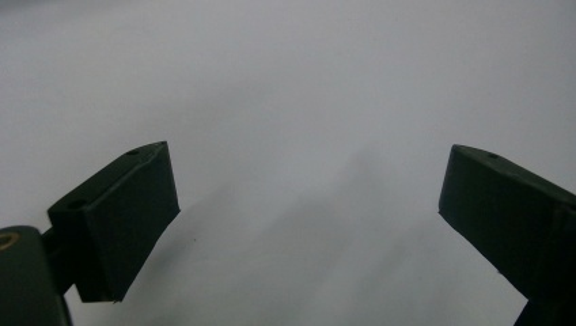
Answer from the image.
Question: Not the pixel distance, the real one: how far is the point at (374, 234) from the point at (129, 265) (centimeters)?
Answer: 9.1

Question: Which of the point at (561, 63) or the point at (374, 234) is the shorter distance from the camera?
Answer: point at (374, 234)

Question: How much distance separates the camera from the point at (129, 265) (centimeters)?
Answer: 6.8

